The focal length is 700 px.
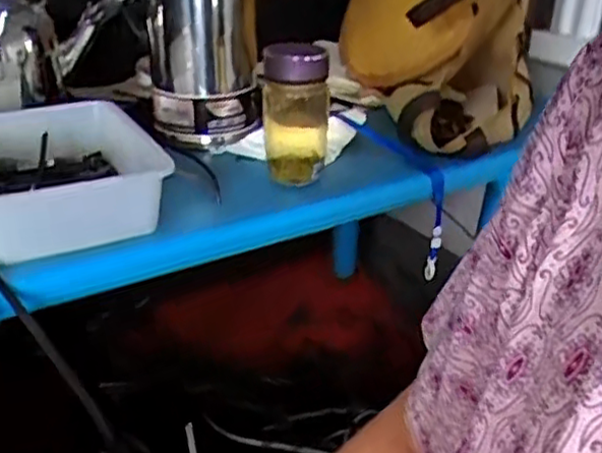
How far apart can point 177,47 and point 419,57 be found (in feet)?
1.281

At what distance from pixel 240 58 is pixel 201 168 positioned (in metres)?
0.158

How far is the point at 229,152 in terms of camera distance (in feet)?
3.164

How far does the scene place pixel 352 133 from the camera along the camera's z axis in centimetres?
101.5

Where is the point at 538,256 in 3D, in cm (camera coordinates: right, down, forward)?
(9.5, 1.2, 28.2)

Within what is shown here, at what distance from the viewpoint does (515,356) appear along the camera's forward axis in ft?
0.915

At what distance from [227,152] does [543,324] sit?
731mm

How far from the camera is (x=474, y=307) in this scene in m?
0.324

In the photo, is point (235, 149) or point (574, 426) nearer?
point (574, 426)

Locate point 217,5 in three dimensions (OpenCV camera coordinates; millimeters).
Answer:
(-103, -271, 858)

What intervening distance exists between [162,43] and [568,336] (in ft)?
2.291

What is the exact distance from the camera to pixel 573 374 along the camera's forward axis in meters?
0.248

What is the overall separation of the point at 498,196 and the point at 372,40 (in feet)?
1.048

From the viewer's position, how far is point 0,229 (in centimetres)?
69.5

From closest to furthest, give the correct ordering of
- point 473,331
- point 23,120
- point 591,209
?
point 591,209 → point 473,331 → point 23,120

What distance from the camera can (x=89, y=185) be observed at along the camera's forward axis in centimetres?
66.6

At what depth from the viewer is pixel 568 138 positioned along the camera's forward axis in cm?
27.6

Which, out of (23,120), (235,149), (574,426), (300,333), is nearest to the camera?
(574,426)

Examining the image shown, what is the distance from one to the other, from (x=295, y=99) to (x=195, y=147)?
0.703 feet

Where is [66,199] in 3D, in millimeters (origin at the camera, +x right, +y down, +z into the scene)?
(-227, -27, 676)

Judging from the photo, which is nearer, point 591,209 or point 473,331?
point 591,209

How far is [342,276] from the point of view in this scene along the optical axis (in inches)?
60.34
